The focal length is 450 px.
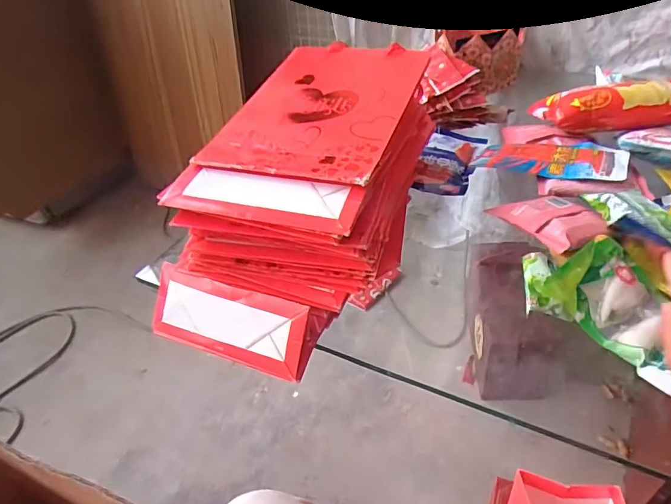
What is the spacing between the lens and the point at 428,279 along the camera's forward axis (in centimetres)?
110.7

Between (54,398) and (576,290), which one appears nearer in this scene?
(576,290)

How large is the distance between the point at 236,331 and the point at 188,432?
22.25 inches

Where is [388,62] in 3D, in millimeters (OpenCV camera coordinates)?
(65, -228, 545)

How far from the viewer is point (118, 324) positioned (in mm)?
1068

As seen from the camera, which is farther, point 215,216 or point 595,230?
point 595,230

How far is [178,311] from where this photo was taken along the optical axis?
0.506 meters

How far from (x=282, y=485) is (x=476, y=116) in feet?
2.356

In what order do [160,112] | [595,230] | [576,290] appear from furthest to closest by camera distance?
1. [160,112]
2. [595,230]
3. [576,290]

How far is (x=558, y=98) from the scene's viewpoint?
0.654m

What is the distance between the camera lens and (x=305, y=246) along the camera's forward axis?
1.408 ft

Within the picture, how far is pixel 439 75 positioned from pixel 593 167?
28.1cm

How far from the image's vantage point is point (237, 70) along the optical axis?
112.0 cm

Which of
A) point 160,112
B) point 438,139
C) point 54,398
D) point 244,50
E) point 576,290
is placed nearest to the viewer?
point 576,290

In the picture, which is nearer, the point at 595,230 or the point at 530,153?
the point at 595,230

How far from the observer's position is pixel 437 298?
3.580 feet

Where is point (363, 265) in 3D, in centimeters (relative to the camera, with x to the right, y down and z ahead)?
(2.7, 1.3, 42.4)

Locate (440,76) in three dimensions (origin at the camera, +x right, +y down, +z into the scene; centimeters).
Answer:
(16.6, -27.6, 70.4)

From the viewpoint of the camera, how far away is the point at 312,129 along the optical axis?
1.561ft

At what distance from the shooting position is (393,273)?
112.7cm

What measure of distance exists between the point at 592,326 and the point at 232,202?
1.145ft

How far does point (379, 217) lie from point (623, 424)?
2.248ft

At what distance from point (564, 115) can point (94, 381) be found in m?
1.064
